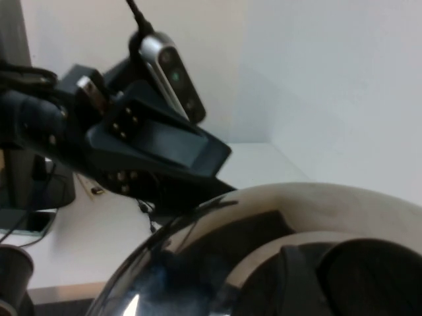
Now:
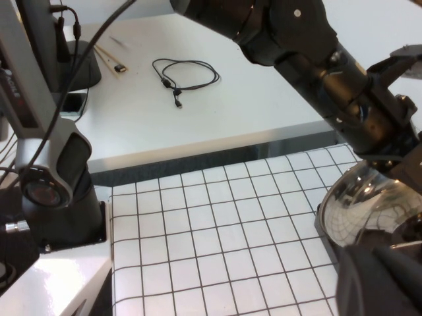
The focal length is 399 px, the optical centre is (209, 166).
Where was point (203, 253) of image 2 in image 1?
out of view
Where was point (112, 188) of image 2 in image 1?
out of view
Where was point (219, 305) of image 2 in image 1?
out of view
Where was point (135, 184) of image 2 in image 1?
out of view
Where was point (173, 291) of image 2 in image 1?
out of view
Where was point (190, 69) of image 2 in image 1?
hidden
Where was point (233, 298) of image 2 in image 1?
out of view
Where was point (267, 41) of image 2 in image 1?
moved
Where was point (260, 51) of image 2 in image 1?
moved
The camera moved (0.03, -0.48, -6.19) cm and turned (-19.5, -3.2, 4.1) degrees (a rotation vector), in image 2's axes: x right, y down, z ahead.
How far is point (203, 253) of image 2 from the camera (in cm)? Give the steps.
In image 1: out of view, so can't triangulate
Depth by eye: about 58.3 cm
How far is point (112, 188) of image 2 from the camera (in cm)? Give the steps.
In image 1: out of view, so can't triangulate
Depth by eye: about 68.1 cm
